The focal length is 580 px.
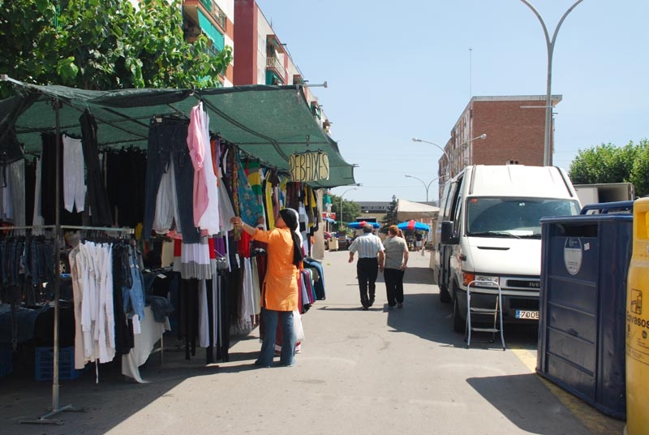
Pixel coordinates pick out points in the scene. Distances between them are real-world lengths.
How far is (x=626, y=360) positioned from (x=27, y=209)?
7.04 metres

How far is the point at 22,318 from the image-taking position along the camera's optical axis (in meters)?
6.54

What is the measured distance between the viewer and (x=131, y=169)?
7832mm

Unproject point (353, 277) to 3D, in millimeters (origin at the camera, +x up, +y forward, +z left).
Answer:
(-2209, 21406, -1067)

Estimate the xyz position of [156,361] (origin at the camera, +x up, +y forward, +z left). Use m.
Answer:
(-1.94, 7.77, 2.25)

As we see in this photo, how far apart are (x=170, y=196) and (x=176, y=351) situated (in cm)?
297

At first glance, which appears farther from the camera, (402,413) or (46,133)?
(46,133)

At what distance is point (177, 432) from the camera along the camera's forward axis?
5.02 meters

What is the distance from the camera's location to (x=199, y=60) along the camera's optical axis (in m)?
11.6

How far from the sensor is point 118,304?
579 centimetres

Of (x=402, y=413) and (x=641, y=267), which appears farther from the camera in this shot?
(x=402, y=413)

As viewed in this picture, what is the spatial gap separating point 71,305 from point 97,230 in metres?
1.40

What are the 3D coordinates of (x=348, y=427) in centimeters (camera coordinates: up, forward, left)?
(-186, 512, -21)

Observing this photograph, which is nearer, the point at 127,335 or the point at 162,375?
the point at 127,335

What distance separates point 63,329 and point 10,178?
198 cm

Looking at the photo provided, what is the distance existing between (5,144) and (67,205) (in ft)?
3.53

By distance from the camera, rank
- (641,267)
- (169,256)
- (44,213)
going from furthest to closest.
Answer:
(169,256)
(44,213)
(641,267)

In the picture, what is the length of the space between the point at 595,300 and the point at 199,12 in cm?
2605

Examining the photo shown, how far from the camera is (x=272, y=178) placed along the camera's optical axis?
10.2m

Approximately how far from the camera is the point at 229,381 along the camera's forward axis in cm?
666

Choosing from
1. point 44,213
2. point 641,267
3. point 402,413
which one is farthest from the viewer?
point 44,213

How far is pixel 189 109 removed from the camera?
7.14 metres

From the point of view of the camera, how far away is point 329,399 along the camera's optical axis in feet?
19.5
